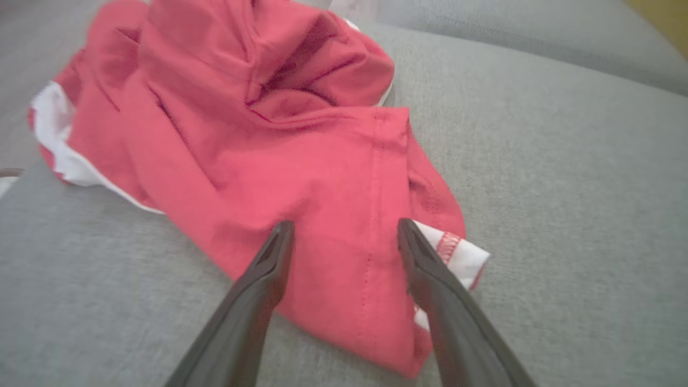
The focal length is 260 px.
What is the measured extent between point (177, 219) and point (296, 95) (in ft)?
0.271

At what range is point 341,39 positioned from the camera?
0.493 ft

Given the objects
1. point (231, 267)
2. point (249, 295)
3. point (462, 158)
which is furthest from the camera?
point (462, 158)

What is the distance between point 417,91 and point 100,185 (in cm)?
19.9

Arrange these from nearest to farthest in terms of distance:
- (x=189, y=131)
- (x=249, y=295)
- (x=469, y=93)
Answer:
1. (x=249, y=295)
2. (x=189, y=131)
3. (x=469, y=93)

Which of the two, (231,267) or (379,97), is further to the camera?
(379,97)

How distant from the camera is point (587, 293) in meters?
0.111

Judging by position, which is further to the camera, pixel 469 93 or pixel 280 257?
pixel 469 93

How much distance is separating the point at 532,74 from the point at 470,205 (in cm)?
17.9

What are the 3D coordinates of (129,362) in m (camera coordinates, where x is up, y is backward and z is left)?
(-0.056, -0.088, 0.076)

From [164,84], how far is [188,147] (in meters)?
0.037

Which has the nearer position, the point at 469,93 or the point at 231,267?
the point at 231,267

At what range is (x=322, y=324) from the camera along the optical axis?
0.092 metres

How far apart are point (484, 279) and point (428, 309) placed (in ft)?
0.158

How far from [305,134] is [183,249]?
7.8 cm

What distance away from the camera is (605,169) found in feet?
0.512

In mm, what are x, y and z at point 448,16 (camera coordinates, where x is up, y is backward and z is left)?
(296, -404, -164)

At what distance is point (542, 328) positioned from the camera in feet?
0.336

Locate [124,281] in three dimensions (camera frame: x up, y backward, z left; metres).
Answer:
(-0.031, -0.103, 0.089)

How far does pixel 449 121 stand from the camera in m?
0.169

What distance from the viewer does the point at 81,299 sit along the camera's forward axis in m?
0.099

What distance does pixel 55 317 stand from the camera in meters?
0.095

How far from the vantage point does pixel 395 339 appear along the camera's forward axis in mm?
89
